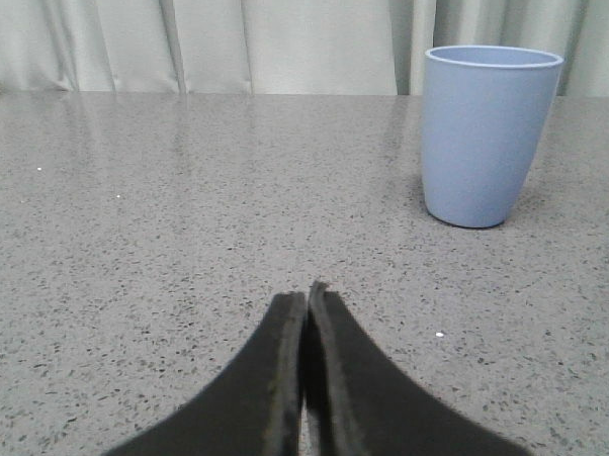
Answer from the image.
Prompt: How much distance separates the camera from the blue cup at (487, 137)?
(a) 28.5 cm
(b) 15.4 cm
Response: (a) 28.5 cm

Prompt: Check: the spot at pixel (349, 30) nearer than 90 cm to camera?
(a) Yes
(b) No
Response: (a) Yes

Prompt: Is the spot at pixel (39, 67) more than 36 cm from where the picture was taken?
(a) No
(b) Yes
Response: (b) Yes

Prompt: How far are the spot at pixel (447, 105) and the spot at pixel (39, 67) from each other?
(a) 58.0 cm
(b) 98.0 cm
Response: (a) 58.0 cm

